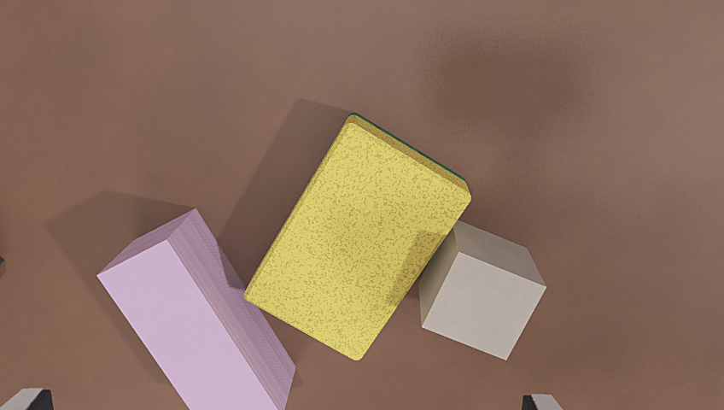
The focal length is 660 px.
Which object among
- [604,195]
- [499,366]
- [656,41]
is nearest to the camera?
[656,41]

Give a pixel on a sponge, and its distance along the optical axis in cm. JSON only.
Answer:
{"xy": [358, 237], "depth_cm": 33.0}

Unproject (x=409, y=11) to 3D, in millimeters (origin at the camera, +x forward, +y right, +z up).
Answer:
(326, 23, 95)

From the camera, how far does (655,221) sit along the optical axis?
352 mm

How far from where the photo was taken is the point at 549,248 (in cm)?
36.0

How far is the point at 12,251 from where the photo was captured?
37.7 cm

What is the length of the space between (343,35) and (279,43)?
3.3 cm

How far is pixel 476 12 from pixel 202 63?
5.52 inches

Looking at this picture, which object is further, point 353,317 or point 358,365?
point 358,365

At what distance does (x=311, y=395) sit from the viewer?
1.299ft

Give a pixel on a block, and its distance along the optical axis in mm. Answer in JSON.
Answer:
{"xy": [479, 289], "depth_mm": 315}

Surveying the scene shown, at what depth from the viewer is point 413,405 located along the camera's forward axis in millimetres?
395

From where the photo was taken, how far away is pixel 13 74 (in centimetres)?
34.5

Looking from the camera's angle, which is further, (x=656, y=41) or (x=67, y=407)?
(x=67, y=407)

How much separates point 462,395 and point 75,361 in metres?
0.232

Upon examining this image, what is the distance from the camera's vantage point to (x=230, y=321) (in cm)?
34.0

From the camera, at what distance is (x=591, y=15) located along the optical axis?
322 millimetres

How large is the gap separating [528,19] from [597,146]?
2.94 inches

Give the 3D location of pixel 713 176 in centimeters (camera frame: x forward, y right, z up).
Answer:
(34.3, 18.2, 1.5)
